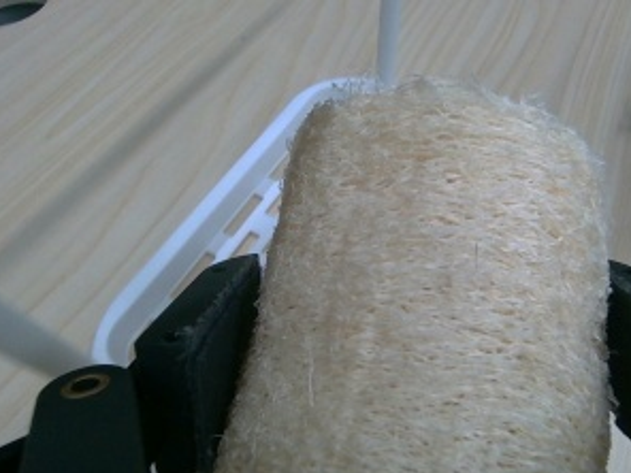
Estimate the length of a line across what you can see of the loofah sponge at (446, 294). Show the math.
Physical span ~ 5.7 cm
Endpoints: (261, 294), (606, 294)
Span in the image = 606 - 261 = 345 px
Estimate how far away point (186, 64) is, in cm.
23.3
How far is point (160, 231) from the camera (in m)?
0.186
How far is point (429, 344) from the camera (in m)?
0.061
